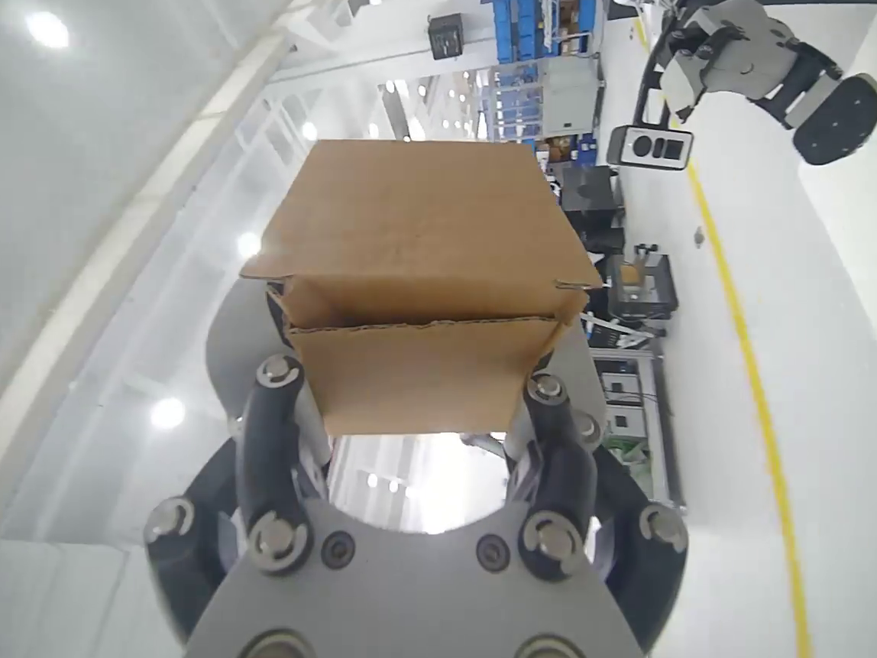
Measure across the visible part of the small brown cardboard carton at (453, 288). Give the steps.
Physical size ≈ 7.6 cm
Edge pixels: (268, 288), (586, 288)
Apparent size = 586 - 268 = 318 px
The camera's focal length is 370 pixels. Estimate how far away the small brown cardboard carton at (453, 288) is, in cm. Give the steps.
Depth = focal length × physical size / apparent size = 370 × 7.6 / 318 = 8.8 cm
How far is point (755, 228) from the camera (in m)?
1.701
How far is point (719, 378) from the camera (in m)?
2.030
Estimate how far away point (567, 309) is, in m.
0.090
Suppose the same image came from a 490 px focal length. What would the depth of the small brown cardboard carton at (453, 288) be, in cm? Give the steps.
Depth = focal length × physical size / apparent size = 490 × 7.6 / 318 = 11.7 cm
